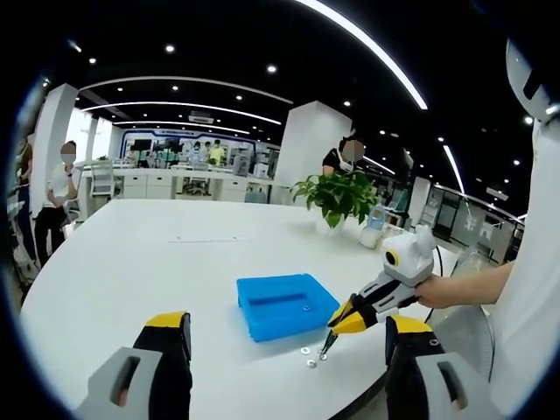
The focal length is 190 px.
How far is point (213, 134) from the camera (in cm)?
462.9
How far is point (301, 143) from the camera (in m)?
2.997
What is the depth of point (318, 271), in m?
0.530
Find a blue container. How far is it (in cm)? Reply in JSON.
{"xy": [281, 306], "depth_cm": 35.2}
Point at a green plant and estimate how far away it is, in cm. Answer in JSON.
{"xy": [343, 194], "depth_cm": 74.8}
